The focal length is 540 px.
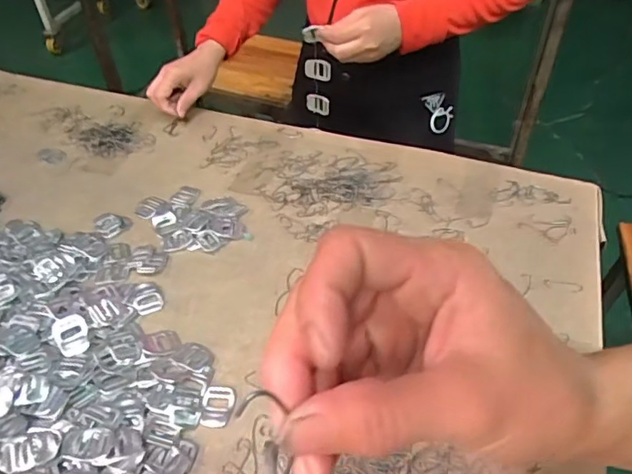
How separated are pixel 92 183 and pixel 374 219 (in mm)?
388

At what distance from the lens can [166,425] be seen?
492 mm

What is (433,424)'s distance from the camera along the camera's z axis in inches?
5.98

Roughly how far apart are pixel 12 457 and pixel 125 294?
0.204 meters

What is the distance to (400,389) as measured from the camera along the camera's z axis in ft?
0.505

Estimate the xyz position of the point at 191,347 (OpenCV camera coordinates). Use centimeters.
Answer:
(-12.7, 11.3, 55.8)

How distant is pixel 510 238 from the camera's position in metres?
0.670

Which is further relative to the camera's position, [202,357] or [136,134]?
[136,134]

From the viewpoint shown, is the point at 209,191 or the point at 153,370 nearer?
the point at 153,370

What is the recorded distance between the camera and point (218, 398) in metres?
0.516

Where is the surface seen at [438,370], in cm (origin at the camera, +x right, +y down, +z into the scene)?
(3.6, 4.0, 16.0)

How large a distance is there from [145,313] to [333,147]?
0.362m

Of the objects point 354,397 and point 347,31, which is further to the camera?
point 347,31

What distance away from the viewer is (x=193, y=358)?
0.547 metres

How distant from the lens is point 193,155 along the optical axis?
30.87 inches

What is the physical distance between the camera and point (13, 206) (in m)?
0.720

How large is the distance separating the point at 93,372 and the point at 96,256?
0.165 metres

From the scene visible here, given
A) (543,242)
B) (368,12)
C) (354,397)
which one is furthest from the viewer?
(368,12)

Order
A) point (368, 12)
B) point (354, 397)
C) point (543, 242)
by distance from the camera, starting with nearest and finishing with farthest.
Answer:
point (354, 397) → point (543, 242) → point (368, 12)

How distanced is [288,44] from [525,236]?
3.004 feet

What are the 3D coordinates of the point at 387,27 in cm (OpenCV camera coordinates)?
(9.7, -28.3, 72.5)

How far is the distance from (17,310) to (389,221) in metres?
0.432

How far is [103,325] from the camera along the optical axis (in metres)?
0.567
